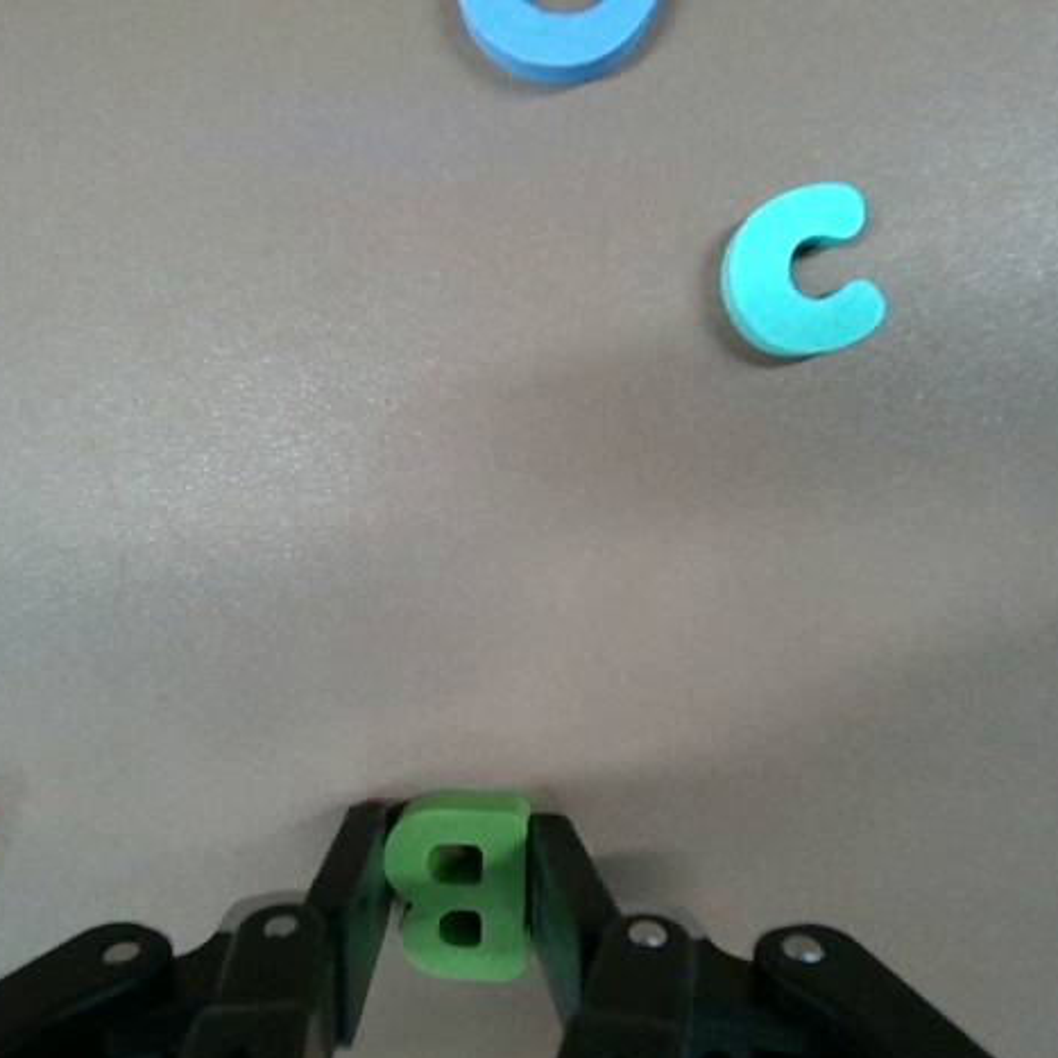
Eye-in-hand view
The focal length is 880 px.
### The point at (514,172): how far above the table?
0.0 centimeters

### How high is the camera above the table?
14.7 centimeters

